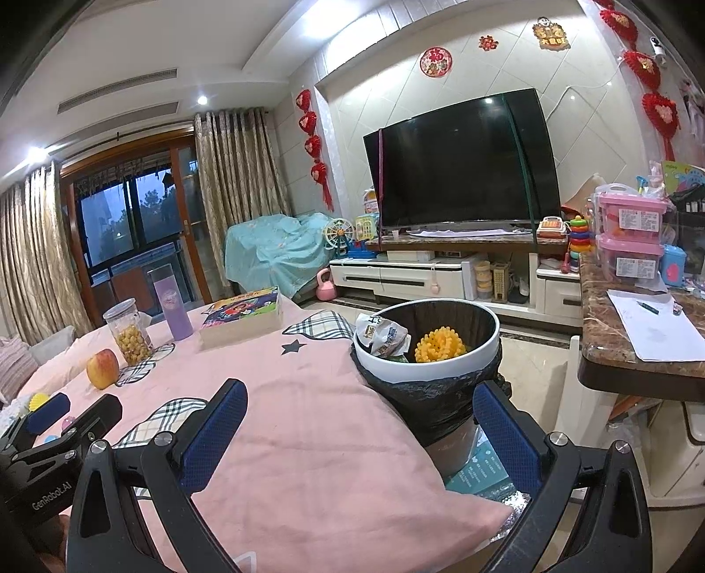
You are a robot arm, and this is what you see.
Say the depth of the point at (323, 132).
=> 204 centimeters
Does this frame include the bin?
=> Yep
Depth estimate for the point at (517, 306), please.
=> 118 centimeters
